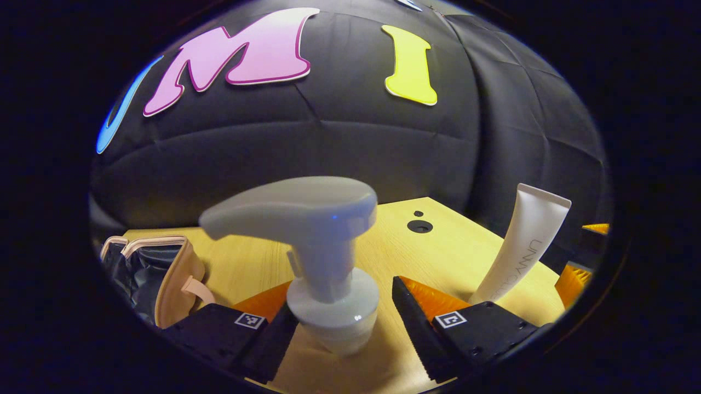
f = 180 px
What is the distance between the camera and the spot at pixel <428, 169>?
16.9 inches.
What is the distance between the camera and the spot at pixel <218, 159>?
9.6 inches.
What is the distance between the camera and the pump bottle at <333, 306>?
3.2 inches.
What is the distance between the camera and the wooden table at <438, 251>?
10.8 inches.
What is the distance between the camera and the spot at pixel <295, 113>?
10.2 inches.
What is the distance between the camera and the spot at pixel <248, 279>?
8.1 inches.
